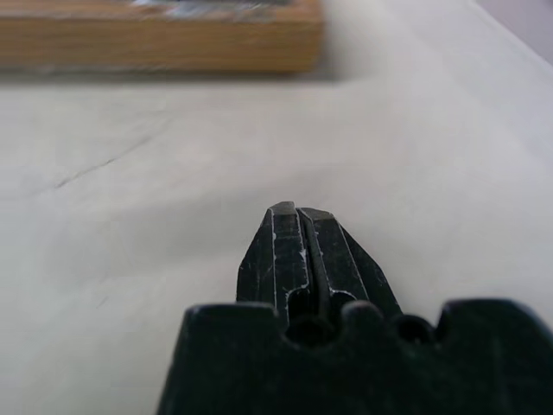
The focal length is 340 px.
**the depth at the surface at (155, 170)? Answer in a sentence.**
It's about 128 millimeters away.

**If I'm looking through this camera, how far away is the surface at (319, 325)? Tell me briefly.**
Roughly 62 millimeters from the viewpoint.

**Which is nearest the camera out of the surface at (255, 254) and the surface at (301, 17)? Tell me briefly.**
Looks like the surface at (255, 254).

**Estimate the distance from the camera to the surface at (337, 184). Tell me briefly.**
130 millimeters, roughly.

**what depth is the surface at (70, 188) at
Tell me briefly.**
Around 122 millimeters.

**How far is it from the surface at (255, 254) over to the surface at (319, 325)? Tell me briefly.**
Close to 20 millimeters.

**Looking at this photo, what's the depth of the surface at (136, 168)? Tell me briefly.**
Around 128 millimeters.

